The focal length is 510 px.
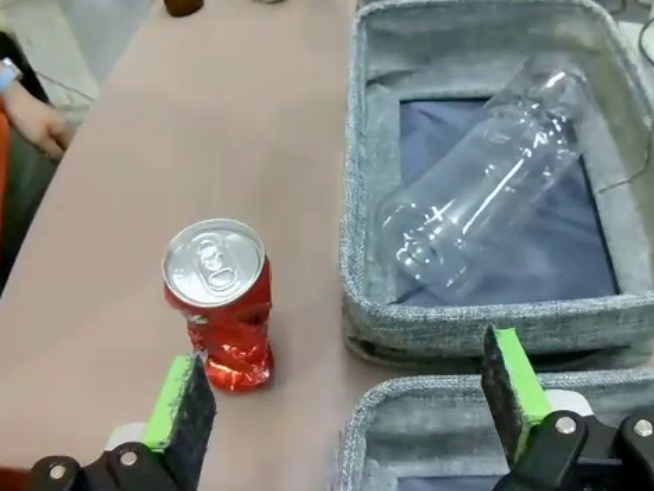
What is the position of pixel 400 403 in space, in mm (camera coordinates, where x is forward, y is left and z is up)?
(240, -36, -78)

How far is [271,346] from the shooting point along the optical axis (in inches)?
13.45

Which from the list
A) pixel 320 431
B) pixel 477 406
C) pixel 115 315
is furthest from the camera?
pixel 115 315

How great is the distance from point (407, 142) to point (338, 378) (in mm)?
208

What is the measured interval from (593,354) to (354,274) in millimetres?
156

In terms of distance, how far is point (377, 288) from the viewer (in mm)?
336

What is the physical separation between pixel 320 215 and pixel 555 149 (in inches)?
7.66

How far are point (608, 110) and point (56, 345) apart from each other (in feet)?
1.605

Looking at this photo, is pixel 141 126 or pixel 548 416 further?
pixel 141 126

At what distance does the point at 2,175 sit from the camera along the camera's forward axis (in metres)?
0.461

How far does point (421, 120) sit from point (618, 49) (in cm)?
18.3

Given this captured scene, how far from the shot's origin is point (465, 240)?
33.7 centimetres

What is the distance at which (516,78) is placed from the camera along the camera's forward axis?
0.419 m

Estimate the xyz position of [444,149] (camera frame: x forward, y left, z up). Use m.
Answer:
(0.412, -0.098, 0.080)

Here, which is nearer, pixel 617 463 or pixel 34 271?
pixel 617 463

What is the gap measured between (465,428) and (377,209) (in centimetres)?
17.5

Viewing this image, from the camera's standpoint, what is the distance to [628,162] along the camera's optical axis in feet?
1.124

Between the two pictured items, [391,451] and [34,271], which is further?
[34,271]

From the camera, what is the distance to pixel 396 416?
244 millimetres

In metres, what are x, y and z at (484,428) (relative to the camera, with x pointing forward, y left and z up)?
(0.251, -0.084, -0.099)

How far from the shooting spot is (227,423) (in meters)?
0.313

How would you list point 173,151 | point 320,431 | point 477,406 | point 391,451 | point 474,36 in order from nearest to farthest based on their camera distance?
point 477,406
point 391,451
point 320,431
point 474,36
point 173,151

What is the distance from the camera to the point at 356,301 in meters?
0.253
